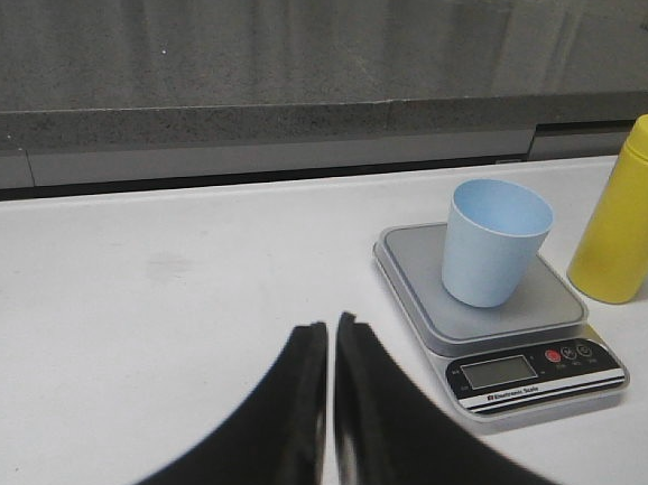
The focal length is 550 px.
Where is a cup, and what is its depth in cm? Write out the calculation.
Location: (500, 221)
Edge pixels: (478, 306), (509, 183)
Apparent size = sqrt((509 - 478)**2 + (306 - 183)**2) = 127 px
Physical size ~ 10.0 cm
Distance from the camera = focal length * physical size / apparent size = 550 * 10.0 / 127 = 43.3 cm
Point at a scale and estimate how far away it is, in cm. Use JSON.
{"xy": [517, 357], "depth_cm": 42.2}
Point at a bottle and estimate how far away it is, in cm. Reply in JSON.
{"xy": [641, 204], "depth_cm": 46.0}
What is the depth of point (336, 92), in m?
0.618
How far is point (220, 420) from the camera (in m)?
0.381
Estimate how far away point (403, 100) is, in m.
0.617
